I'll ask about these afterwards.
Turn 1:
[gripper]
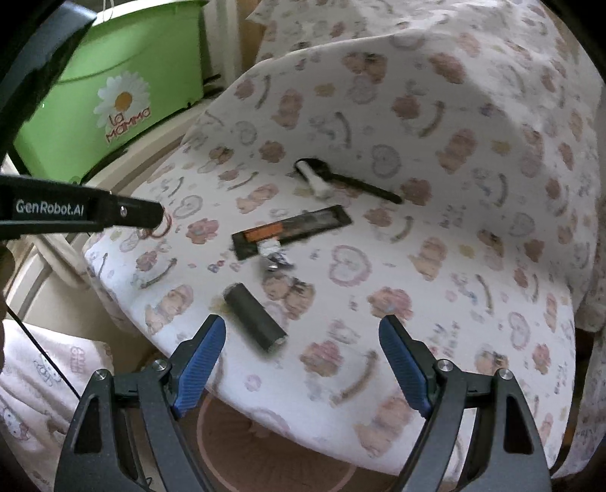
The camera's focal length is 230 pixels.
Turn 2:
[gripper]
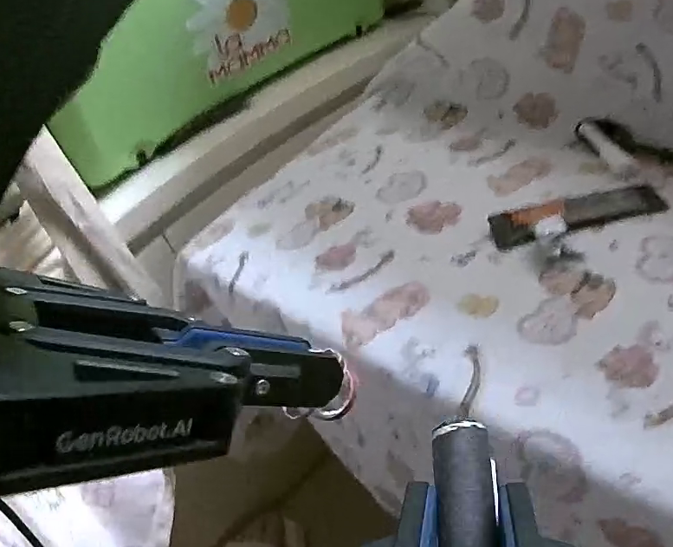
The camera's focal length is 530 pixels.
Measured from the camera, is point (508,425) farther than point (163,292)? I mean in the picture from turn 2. Nope
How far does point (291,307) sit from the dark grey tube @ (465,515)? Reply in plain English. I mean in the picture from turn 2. About 0.187 meters.
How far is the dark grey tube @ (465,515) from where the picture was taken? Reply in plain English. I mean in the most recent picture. Close to 0.107 meters.
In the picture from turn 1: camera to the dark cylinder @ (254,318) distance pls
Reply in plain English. Looks like 0.136 meters.
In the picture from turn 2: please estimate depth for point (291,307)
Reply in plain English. I'd estimate 0.283 meters.
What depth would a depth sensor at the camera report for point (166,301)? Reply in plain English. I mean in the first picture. 0.155 meters from the camera.
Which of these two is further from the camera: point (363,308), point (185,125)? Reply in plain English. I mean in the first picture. Point (185,125) is the more distant one.
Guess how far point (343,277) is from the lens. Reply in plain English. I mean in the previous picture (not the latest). About 0.168 meters.
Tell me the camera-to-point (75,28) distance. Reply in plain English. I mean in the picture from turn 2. I'd say 0.085 meters.
